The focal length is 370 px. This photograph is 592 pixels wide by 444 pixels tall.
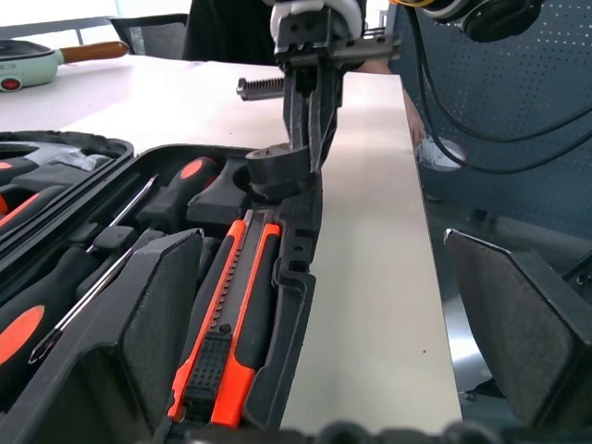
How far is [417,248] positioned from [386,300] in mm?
55

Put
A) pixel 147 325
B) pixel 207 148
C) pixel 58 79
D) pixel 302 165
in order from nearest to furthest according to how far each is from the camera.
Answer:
pixel 147 325 < pixel 302 165 < pixel 207 148 < pixel 58 79

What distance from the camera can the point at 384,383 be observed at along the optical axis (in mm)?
150

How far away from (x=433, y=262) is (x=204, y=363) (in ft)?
0.48

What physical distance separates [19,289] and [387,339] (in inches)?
6.59

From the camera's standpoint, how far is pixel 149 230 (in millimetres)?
197

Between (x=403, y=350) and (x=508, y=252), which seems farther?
(x=403, y=350)

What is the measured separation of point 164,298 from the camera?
2.92 inches

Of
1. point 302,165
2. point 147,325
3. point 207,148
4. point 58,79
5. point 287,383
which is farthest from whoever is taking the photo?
point 58,79

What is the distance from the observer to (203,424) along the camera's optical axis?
0.12 meters

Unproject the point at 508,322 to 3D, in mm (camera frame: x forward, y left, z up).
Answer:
(74, -44, -20)

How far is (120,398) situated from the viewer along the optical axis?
0.06 meters

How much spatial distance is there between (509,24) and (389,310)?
0.25m

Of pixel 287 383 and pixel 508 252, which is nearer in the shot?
pixel 508 252

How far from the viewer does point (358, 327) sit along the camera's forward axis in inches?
6.93

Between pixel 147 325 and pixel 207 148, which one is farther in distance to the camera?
pixel 207 148

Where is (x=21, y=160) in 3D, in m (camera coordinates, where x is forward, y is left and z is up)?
(0.263, 0.197, 0.045)

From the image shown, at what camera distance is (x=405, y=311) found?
186mm

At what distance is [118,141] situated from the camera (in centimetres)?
29.0

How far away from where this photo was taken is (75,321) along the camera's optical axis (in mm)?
61

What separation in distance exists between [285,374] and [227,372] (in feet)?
0.07

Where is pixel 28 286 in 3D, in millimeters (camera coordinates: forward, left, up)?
(166, 122, -29)

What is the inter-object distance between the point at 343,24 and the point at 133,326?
0.754 feet
